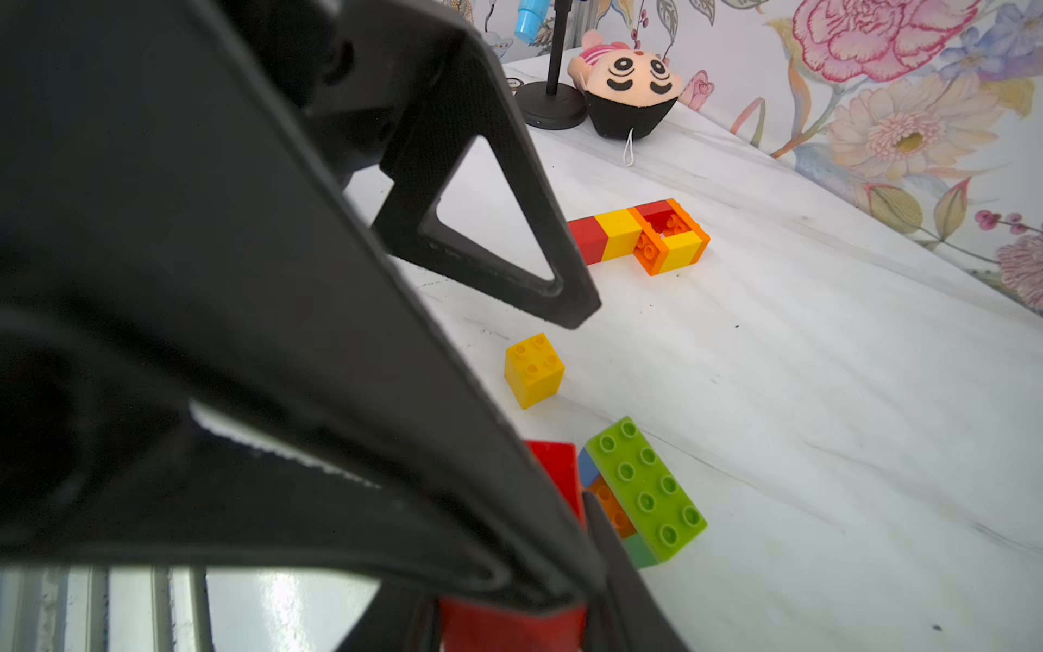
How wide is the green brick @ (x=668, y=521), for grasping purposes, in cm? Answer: 3.2
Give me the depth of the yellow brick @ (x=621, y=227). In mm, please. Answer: 361
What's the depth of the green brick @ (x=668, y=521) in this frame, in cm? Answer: 18.8
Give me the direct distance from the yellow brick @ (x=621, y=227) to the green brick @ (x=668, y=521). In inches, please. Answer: 9.9
